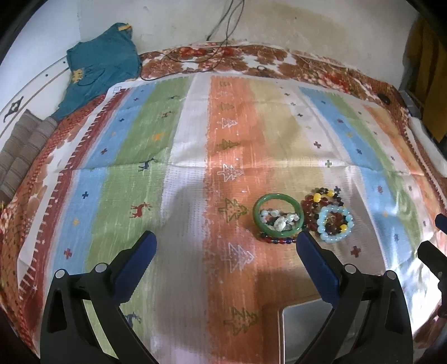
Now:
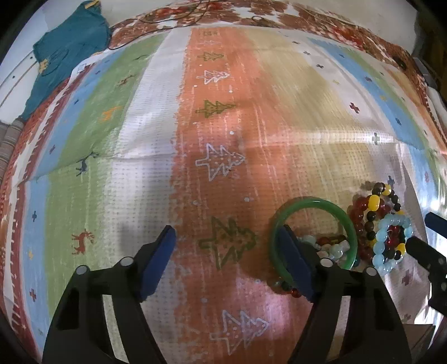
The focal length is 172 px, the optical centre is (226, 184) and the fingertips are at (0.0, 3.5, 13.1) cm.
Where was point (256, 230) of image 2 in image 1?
[247, 206]
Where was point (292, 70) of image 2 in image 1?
[278, 119]
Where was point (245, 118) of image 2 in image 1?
[244, 152]
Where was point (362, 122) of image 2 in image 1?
[319, 154]
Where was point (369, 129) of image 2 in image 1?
[324, 158]
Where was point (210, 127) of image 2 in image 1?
[225, 155]
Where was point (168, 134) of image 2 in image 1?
[202, 156]
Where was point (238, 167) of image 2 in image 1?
[239, 176]
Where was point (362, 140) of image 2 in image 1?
[316, 165]
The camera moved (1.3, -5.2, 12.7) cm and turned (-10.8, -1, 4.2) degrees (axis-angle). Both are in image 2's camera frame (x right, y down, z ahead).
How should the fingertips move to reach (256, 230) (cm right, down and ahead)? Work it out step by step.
Same point in image 1: (247, 206)
Lens distortion: small
Corrected for the turn = (247, 206) rotated by (10.8, 1, -4.2) degrees = (250, 172)
Disparity in y = 172 − 230 = -58 px
Pixels from centre = 172 − 184 = -12 px
Depth = (focal length × move down − pixels from centre × move ahead) ÷ disparity = (172 × (-5.2) − (-12) × 12.7) ÷ (-58) = (-894.4 − (-152.4)) ÷ (-58) = -742 ÷ (-58) = 12.8 cm
Right of the camera ≈ 2.4 cm
Down from the camera ≈ 3.5 cm
From the fingertips = (right, down, depth) − fingertips = (2.4, 3.5, 12.8) − (0.0, 3.5, 13.1) = (2.4, 0.0, -0.3) cm
If I closed now, would that point be between the fingertips? maybe
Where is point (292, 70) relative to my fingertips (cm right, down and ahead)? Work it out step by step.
Same point in image 1: (278, 119)
Lens distortion: too large to triangulate
Estimated depth ≈ 20.6 cm
Right of the camera ≈ 10.1 cm
Down from the camera ≈ -17.5 cm
From the fingertips = (right, down, depth) − fingertips = (10.1, -17.5, 20.6) − (0.0, 3.5, 13.1) = (10.1, -21.0, 7.5) cm
If I closed now, would that point be between the fingertips? no
